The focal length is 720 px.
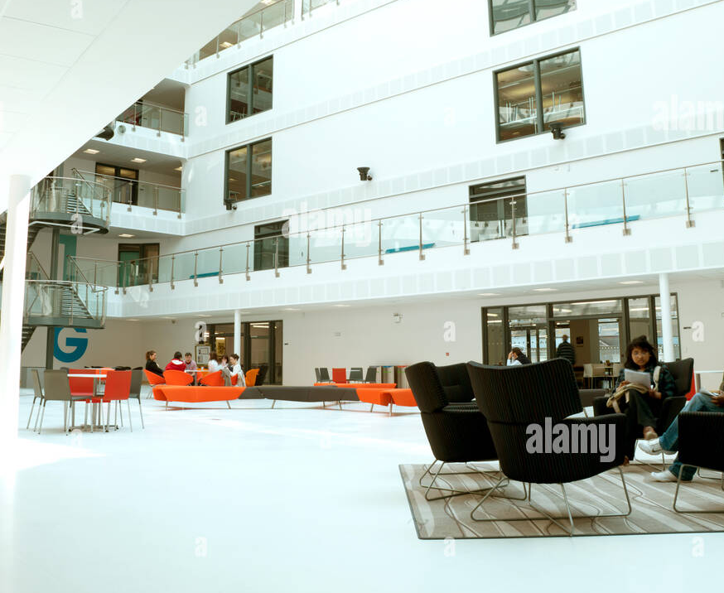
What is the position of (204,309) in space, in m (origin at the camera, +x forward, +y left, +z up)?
(19.81, 4.37, -0.35)

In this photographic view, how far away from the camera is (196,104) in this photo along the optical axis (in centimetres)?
2429

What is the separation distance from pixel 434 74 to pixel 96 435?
12.1 meters

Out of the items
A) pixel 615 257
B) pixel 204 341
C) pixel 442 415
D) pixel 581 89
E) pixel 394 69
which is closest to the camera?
pixel 442 415

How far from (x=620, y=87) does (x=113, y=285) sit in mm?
15068

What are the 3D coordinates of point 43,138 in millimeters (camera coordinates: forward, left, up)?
(6864, 3118, 1543)

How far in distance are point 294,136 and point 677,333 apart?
11628 mm

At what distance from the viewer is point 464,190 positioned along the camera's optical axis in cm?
1675

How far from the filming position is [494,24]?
16.8 meters

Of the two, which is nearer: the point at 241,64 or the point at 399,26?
the point at 399,26

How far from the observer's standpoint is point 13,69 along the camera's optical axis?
5.18 meters

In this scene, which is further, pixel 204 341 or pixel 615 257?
pixel 204 341

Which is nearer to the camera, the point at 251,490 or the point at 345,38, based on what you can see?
the point at 251,490

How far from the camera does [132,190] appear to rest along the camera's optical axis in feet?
74.5

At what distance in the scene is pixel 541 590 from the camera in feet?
9.82

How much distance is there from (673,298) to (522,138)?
4.61 meters

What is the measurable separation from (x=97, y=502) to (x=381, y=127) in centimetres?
1502

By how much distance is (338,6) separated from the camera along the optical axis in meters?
19.8

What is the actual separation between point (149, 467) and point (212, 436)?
264 cm

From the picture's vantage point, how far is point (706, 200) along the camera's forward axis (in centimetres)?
1210

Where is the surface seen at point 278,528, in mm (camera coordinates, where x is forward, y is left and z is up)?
(4037, 463, -1282)

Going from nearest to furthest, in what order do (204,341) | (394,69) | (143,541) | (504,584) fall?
(504,584) < (143,541) < (394,69) < (204,341)

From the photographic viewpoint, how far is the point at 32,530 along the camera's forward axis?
3.95 m
